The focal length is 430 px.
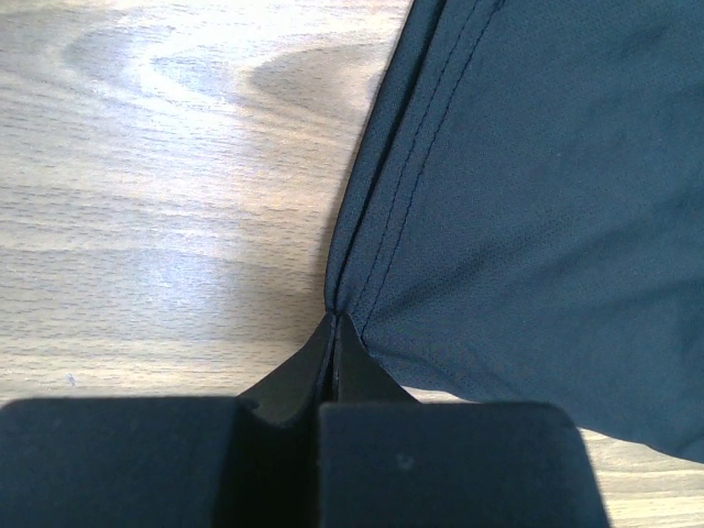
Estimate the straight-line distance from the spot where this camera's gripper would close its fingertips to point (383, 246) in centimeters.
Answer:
3.1

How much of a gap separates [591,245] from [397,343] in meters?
0.083

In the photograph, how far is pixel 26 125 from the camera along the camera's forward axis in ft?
0.408

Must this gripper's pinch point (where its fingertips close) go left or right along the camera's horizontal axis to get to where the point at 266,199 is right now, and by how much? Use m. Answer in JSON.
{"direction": "left", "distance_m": 0.023}

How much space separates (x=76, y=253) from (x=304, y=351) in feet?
0.286

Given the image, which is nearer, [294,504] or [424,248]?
[294,504]

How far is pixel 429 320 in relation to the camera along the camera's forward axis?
161 mm

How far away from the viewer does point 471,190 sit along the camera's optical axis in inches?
5.86

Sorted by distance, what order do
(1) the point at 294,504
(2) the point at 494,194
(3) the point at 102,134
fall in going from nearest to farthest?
(1) the point at 294,504 < (3) the point at 102,134 < (2) the point at 494,194

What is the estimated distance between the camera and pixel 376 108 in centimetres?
13.5

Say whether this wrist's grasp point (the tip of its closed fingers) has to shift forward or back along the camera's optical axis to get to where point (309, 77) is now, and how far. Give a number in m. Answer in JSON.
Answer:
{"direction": "back", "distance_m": 0.019}

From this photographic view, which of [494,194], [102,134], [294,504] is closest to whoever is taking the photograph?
[294,504]

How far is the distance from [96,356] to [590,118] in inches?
7.57

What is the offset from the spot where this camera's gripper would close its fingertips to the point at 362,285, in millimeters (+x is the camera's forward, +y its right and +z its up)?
(5, 9, 13)

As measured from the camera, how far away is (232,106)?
130mm

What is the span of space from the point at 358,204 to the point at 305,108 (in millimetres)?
34

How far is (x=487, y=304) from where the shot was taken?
0.534 feet

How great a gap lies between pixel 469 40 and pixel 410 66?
2.1 cm

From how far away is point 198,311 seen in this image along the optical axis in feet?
0.494

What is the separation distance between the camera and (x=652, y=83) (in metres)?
0.147

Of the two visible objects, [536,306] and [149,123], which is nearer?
[149,123]

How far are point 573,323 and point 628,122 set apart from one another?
7.8 cm

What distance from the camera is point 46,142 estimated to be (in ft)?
0.415

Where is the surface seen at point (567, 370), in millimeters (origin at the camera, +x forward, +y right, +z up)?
(180, 89, -42)

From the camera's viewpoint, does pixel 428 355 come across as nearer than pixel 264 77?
No

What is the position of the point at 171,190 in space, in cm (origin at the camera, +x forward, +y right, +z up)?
(13.6, -5.8, 2.5)

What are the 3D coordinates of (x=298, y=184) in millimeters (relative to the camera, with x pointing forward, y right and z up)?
(141, -18, 28)
